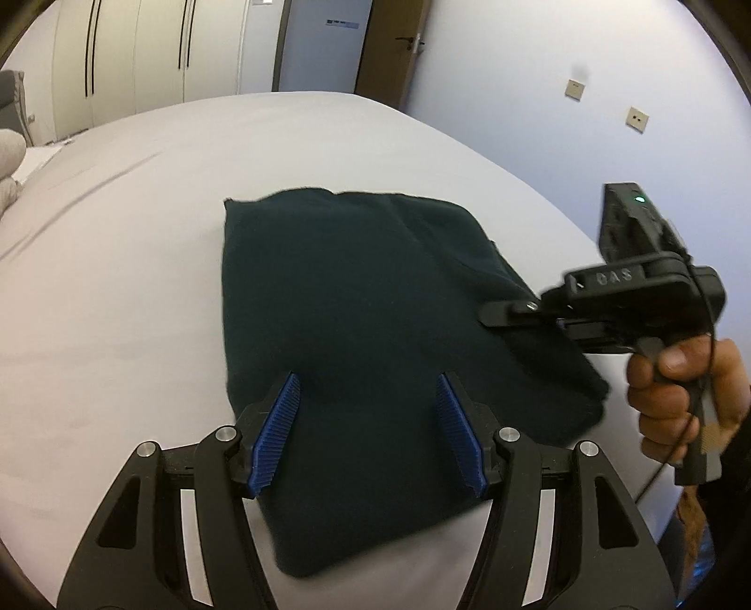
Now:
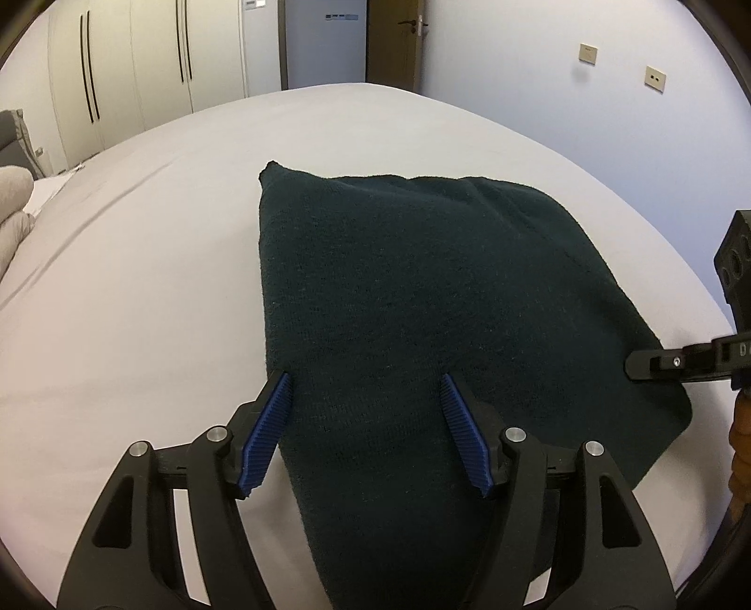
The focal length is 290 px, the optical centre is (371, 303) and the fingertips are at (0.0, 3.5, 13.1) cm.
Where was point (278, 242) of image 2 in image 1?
[236, 261]
